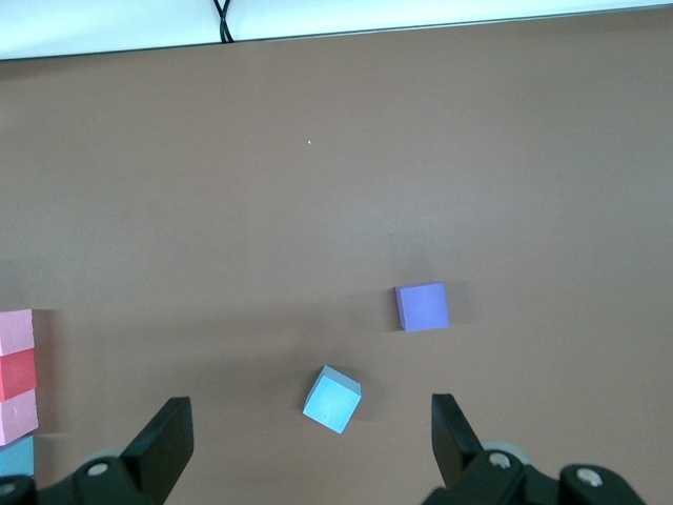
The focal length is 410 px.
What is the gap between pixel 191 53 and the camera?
0.62 m

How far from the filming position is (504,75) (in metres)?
0.61

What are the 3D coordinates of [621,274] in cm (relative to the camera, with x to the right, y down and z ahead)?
(42.3, 3.0, 60.3)

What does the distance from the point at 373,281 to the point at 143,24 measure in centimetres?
50.7

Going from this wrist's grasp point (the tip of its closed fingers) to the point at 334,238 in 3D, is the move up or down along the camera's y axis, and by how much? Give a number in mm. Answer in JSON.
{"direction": "up", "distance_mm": 84}

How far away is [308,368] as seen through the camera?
0.61m

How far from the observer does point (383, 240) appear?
611 mm

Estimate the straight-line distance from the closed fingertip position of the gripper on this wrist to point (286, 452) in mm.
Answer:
509

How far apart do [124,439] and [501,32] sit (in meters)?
0.84

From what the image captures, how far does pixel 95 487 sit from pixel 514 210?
616 mm

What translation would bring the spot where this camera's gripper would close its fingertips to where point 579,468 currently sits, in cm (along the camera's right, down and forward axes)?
(7.0, -0.7, -6.5)

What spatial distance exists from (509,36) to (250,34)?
392 mm

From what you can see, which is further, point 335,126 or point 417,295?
point 335,126

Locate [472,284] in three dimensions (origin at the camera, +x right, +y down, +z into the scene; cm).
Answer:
(20.0, 4.5, 60.8)

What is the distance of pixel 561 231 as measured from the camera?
1.988 feet

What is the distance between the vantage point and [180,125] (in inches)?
24.37

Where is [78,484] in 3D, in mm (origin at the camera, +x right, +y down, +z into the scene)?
(-63, 56, 98)

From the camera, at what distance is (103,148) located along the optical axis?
2.035 feet

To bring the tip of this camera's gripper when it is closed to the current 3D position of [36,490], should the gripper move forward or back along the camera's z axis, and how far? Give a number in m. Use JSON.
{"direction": "back", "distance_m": 0.061}

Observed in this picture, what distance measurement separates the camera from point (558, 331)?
0.60 m

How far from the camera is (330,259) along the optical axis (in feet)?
2.01

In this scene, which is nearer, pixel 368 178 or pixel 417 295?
pixel 417 295

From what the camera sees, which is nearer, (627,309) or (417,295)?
(417,295)

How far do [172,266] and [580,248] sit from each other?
615mm

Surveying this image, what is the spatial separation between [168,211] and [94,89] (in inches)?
8.83
